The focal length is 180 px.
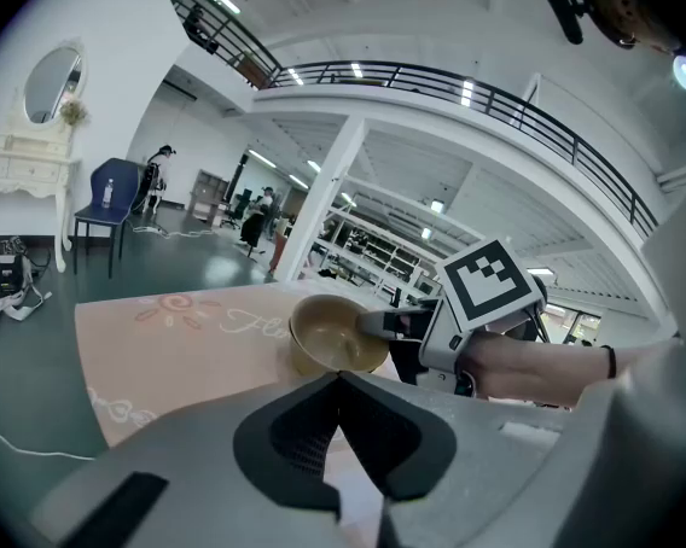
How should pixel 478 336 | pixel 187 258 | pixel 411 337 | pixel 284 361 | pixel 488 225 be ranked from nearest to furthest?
pixel 478 336 → pixel 411 337 → pixel 284 361 → pixel 187 258 → pixel 488 225

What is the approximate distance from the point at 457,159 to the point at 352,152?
4.769ft

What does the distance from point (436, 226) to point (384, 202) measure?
0.776 m

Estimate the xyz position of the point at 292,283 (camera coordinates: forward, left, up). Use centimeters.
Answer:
(47.6, 13.4, -2.4)

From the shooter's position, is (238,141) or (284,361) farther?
(238,141)

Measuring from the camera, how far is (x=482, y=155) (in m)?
1.438

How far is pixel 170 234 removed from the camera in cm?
202.3

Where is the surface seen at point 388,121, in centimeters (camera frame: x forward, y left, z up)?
(175.6, -53.4, 178.8)

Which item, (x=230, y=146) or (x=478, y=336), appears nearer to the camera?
(x=478, y=336)

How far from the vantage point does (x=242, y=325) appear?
226 mm

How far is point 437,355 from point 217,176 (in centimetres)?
558.5

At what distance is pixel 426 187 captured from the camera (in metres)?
3.300

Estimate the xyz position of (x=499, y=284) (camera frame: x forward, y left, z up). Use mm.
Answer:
(112, -115, -7)

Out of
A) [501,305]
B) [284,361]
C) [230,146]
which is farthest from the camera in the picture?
[230,146]

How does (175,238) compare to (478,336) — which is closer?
(478,336)

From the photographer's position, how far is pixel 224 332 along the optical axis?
0.196 metres

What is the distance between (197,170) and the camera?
3333mm

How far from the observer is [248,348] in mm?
195

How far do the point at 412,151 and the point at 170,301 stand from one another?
128.98 inches

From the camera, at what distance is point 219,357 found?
0.159 metres

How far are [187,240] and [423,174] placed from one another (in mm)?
4004

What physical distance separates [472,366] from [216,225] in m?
5.703

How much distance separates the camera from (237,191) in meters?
4.781
